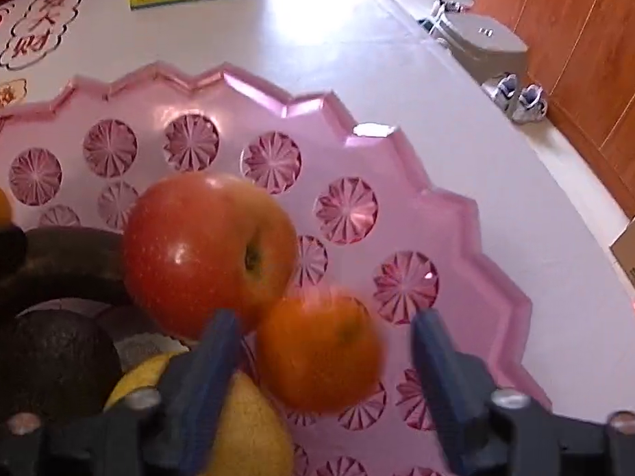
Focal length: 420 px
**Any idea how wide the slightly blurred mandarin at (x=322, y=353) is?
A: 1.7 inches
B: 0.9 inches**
A

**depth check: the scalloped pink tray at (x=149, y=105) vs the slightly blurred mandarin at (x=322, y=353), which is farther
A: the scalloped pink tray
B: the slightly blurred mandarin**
A

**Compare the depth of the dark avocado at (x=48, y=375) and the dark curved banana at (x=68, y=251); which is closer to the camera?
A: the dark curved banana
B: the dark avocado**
B

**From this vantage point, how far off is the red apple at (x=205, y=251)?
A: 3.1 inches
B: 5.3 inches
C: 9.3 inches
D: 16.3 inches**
B

